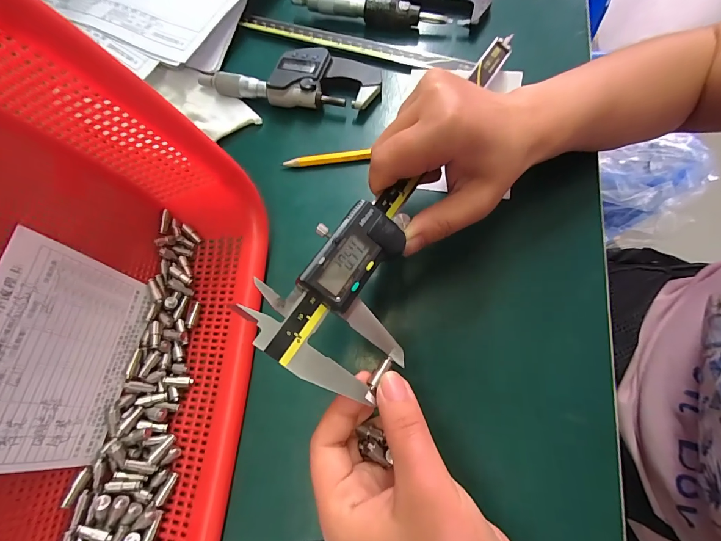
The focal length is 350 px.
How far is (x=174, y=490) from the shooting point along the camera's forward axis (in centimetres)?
21.7

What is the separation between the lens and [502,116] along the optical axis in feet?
0.640

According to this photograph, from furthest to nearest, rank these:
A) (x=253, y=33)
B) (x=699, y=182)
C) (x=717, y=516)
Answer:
(x=699, y=182) > (x=253, y=33) > (x=717, y=516)

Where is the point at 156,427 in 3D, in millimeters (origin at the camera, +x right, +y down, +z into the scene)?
(-131, 101, 222)

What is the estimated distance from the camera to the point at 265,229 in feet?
0.832

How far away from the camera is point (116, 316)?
0.219 metres

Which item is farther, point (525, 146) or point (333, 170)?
point (333, 170)

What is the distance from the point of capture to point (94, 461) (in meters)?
0.203

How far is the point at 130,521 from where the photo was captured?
20.1 cm

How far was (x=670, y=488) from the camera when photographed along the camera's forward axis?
0.808ft

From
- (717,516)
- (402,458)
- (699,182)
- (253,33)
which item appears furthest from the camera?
(699,182)

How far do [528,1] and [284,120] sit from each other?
255mm

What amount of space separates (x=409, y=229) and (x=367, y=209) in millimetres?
27

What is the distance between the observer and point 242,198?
0.244 metres

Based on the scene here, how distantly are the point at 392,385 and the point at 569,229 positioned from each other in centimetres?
18.3

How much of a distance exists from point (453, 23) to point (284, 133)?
0.184 m

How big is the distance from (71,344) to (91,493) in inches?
3.37

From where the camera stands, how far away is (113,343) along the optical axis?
0.712 feet

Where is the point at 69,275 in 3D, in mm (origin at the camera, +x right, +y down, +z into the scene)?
(-161, 3, 192)

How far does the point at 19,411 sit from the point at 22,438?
1.3 centimetres

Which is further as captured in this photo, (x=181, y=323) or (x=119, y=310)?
(x=181, y=323)

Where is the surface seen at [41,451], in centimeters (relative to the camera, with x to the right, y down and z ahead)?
(-16.2, 9.2, 17.6)

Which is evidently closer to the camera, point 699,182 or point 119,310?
point 119,310
